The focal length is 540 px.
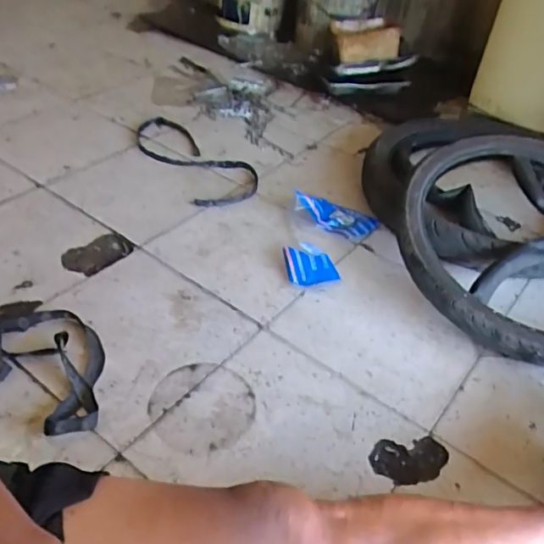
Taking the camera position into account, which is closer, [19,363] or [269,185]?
[19,363]

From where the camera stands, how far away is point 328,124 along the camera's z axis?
4.978 feet

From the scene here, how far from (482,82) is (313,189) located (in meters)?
0.816

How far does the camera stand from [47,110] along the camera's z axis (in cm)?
136.2

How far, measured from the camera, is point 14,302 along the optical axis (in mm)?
878

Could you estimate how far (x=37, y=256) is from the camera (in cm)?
96.8

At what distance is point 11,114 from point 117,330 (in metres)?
0.848

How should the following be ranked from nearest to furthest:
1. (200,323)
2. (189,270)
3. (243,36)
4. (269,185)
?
(200,323), (189,270), (269,185), (243,36)

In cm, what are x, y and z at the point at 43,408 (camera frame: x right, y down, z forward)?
(-31.4, 18.7, 74.0)

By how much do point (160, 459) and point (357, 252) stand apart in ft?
1.853

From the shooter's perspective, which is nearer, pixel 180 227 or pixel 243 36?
pixel 180 227

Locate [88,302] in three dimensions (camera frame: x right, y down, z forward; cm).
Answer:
(-29.9, 5.0, 87.6)

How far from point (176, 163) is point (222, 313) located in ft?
1.551

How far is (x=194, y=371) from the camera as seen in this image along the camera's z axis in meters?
0.806

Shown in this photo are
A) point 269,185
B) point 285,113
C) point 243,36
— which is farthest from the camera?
point 243,36

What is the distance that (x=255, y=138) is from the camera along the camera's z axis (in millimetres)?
1358

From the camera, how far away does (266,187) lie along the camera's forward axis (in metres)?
1.154

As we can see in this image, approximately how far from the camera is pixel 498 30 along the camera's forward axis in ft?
5.018

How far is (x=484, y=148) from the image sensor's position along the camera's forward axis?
1138 millimetres

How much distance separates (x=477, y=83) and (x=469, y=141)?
2.071 ft

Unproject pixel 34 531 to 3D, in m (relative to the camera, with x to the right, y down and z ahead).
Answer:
(-0.114, 0.125, 0.259)

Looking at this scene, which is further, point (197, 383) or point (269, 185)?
point (269, 185)

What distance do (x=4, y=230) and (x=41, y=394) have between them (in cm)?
40.1
